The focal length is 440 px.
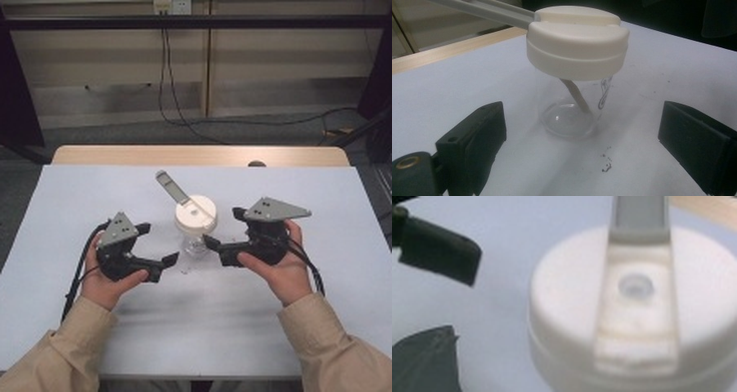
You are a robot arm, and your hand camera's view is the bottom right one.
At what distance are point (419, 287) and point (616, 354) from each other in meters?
0.27

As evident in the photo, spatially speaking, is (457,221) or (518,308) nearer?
(518,308)

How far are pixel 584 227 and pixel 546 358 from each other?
289 mm

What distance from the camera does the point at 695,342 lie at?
0.13 m

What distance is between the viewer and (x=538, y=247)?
0.40 metres

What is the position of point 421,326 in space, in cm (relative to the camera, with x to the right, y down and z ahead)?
(-10.3, 2.4, 32.0)

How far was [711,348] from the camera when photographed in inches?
5.11

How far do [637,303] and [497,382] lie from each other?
0.506 ft

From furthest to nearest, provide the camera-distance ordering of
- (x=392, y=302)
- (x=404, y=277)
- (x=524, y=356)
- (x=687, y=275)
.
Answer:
(x=404, y=277)
(x=392, y=302)
(x=524, y=356)
(x=687, y=275)

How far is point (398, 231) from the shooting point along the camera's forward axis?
21.9cm

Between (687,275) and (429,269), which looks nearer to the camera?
(687,275)

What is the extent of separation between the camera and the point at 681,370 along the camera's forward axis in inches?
5.06

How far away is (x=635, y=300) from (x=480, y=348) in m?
0.18

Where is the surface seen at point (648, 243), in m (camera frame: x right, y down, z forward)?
(0.033, -0.019, 0.170)

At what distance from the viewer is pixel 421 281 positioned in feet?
1.20

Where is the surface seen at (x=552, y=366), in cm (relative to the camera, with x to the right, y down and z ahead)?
(-0.4, 2.4, 14.4)

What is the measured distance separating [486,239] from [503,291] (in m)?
0.09

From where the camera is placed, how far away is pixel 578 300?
0.476 feet

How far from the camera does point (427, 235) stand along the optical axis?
0.714 ft

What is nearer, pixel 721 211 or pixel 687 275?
pixel 687 275

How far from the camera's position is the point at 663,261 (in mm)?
159

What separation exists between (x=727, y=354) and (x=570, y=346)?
0.05m

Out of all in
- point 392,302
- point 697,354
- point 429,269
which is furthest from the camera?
point 392,302
